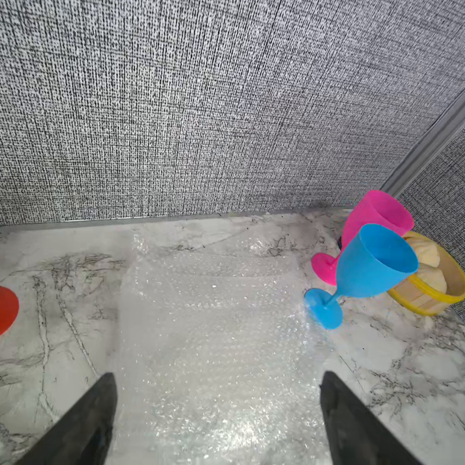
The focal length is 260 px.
Which half of the photo would a careless crop have to discard to lose the pink goblet seen at (372, 213), right or left?
right
Is a right pan the correct fix for the pink goblet seen at (372, 213) being off-centre?
yes
